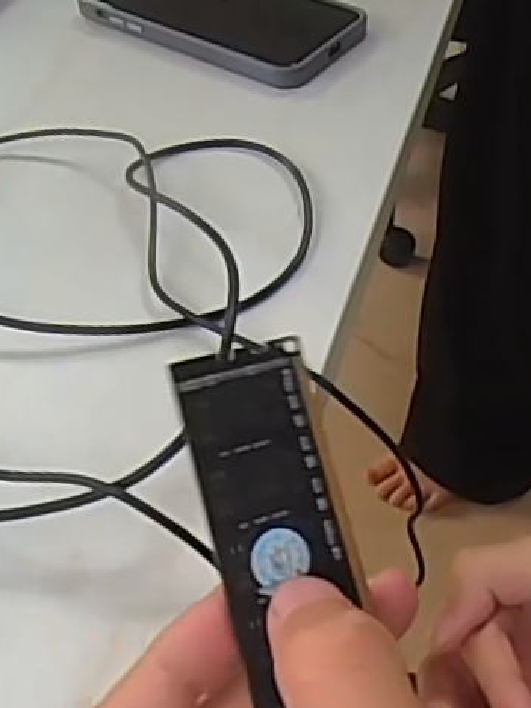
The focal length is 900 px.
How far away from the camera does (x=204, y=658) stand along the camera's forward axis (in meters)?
0.184

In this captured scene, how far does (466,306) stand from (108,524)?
92.5 cm

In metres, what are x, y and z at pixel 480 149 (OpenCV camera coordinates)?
(0.227, -0.217, 0.931)

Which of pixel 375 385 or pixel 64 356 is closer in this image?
pixel 64 356

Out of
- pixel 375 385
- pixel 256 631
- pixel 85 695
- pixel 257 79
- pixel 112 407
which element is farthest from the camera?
pixel 375 385

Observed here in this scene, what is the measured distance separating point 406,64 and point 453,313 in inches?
28.04

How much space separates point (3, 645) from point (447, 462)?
106.5 centimetres

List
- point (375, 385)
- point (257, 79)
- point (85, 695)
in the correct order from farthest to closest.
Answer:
1. point (375, 385)
2. point (257, 79)
3. point (85, 695)

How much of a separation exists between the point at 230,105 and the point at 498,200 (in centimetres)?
63.0

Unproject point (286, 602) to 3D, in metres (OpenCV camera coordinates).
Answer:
(0.004, 0.048, 0.180)

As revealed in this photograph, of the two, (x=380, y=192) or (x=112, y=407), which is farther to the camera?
(x=380, y=192)

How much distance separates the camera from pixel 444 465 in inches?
50.48

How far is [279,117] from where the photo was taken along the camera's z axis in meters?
0.440

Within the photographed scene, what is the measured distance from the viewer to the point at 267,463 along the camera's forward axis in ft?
0.635

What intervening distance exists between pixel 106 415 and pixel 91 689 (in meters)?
0.096

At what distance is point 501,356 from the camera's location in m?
1.223

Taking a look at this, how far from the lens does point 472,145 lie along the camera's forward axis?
92.4 cm

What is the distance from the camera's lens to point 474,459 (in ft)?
4.215

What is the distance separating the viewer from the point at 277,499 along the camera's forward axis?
0.193 m

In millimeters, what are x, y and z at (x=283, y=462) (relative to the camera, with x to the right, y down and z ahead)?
(4, 23, 195)

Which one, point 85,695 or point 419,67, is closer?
point 85,695

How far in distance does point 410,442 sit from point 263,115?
87.6 cm

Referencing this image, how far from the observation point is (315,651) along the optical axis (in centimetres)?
15.6
